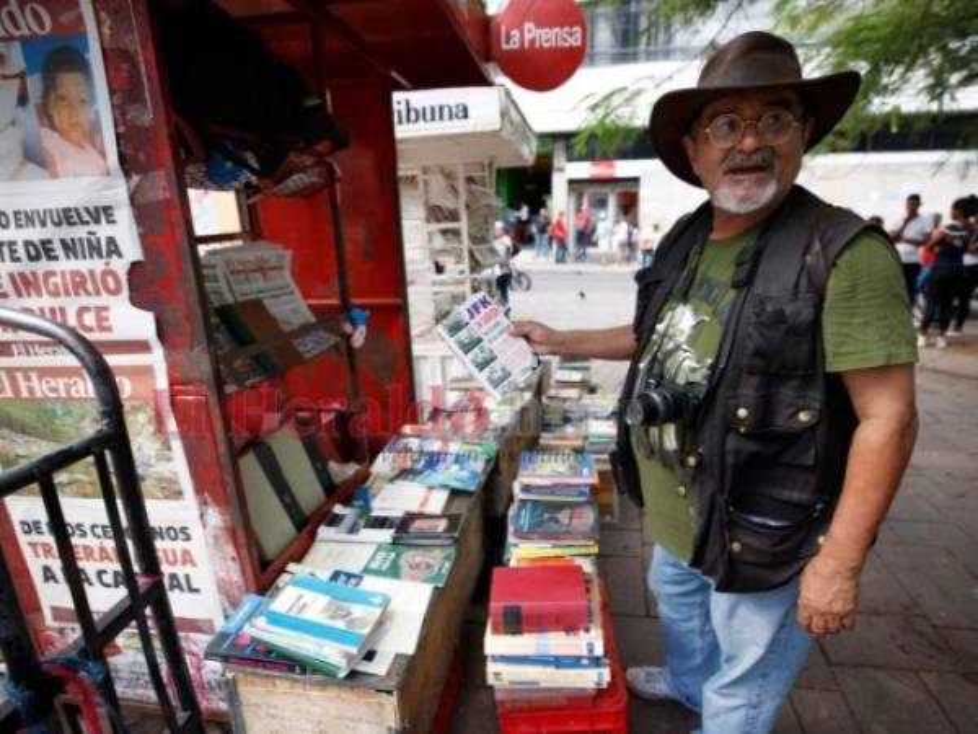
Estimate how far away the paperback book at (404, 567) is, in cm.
193.2
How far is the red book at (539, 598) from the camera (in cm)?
174.7
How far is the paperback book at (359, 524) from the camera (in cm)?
216.0
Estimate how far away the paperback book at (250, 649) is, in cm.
153.0
